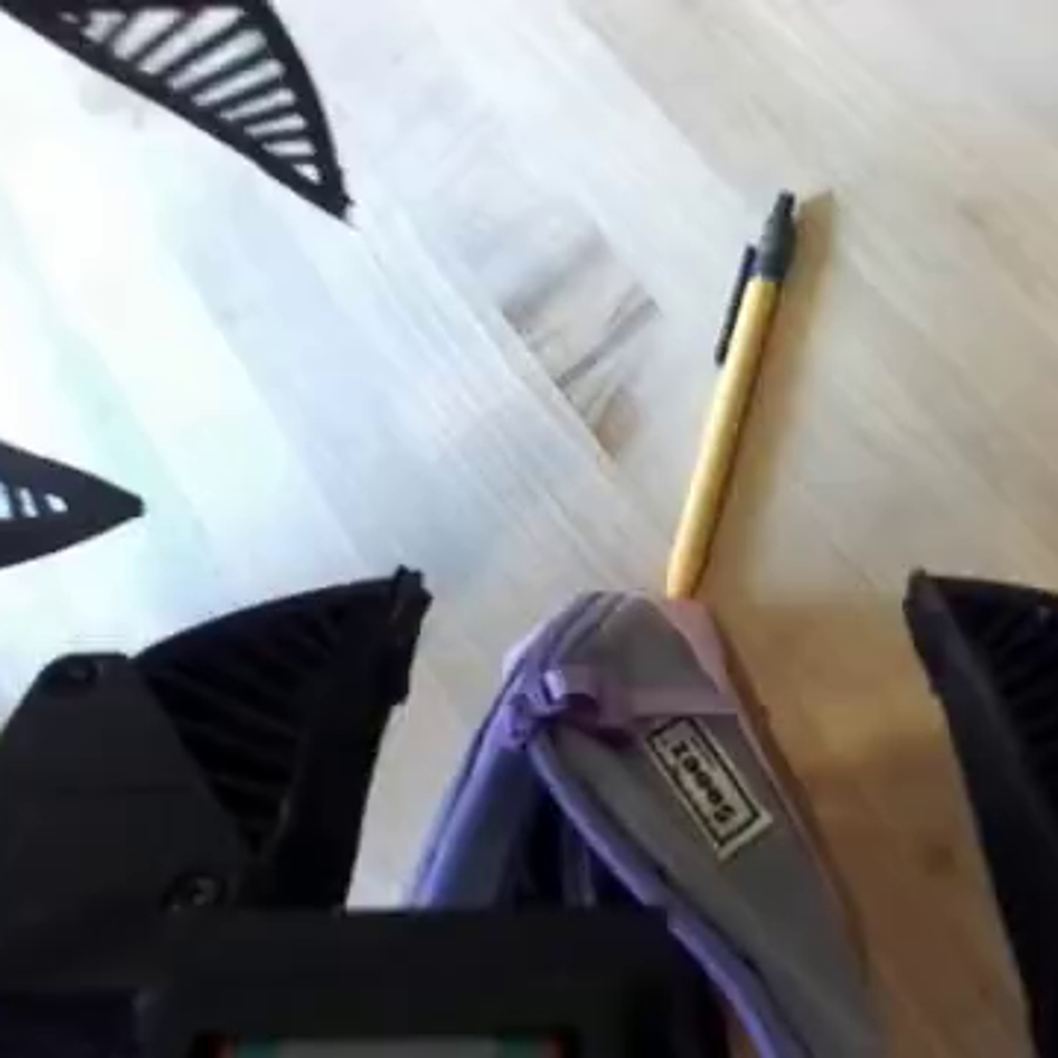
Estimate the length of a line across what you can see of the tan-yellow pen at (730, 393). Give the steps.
True size ≈ 14.4 cm
Edge pixels: (673, 597), (787, 193)
Apparent size = √((787 − 673)² + (597 − 193)²) = 420 px
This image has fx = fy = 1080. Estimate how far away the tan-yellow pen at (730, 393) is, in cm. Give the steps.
Depth = focal length × true size / apparent size = 1080 × 14.4 / 420 = 37.0 cm
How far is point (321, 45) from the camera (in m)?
0.438
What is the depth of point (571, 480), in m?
0.370
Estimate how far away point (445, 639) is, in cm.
36.7
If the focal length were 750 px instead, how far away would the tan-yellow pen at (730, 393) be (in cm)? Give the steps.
Depth = focal length × true size / apparent size = 750 × 14.4 / 420 = 25.7 cm
